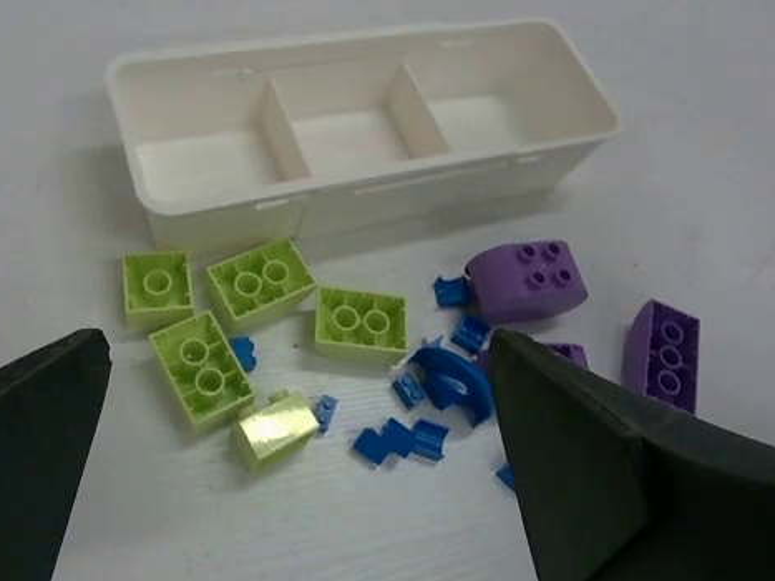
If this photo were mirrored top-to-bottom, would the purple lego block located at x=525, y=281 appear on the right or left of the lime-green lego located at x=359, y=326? right
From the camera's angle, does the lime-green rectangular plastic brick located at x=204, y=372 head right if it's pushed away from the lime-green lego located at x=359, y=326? no
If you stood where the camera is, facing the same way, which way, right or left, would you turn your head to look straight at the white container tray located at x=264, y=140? left
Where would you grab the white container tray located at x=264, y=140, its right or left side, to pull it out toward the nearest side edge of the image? left
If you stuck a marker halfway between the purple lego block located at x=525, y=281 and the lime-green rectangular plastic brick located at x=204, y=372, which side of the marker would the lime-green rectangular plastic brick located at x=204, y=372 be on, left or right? left
